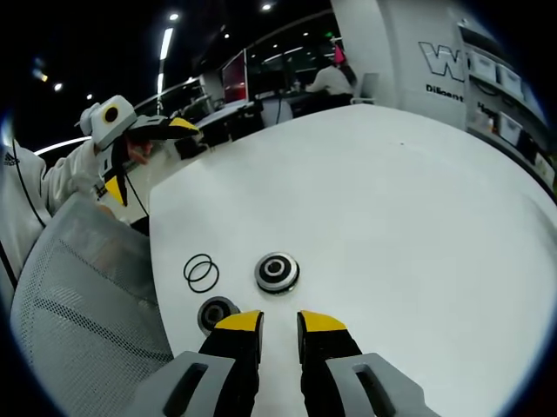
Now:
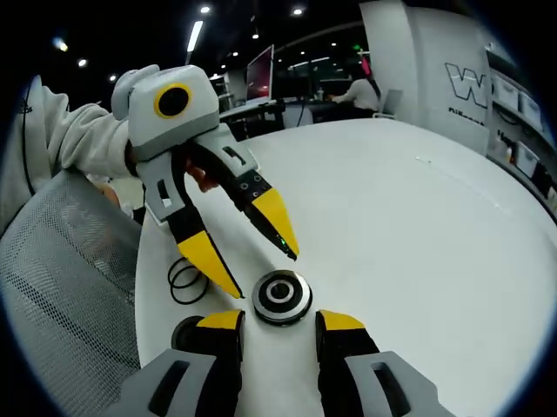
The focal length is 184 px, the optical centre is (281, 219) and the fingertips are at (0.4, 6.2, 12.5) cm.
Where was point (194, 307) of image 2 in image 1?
[210, 293]
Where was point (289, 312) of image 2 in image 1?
[282, 282]
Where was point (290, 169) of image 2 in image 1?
[274, 168]
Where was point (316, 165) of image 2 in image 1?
[297, 161]
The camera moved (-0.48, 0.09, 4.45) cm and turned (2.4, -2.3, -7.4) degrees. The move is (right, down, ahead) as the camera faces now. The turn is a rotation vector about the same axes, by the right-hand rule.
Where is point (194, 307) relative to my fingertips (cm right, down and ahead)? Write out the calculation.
In image 1: (210, 293)
Lens distortion: too large to triangulate
Depth ≈ 13.6 cm
Right of the camera ≈ -7.7 cm
Down from the camera ≈ 7.8 cm
Offset = (right, down, depth) − fingertips = (-7.7, 7.8, 13.6) − (0.4, 6.2, 12.5) = (-8.1, 1.6, 1.1) cm
Would the fingertips close on that exact spot? no
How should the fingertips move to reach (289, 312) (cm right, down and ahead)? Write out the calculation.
In image 1: (282, 282)
Lens distortion: too large to triangulate
Depth ≈ 11.0 cm
Right of the camera ≈ 0.5 cm
Down from the camera ≈ 6.2 cm
Offset = (right, down, depth) − fingertips = (0.5, 6.2, 11.0) − (0.4, 6.2, 12.5) = (0.1, 0.0, -1.5) cm
Would the fingertips close on that exact spot? yes
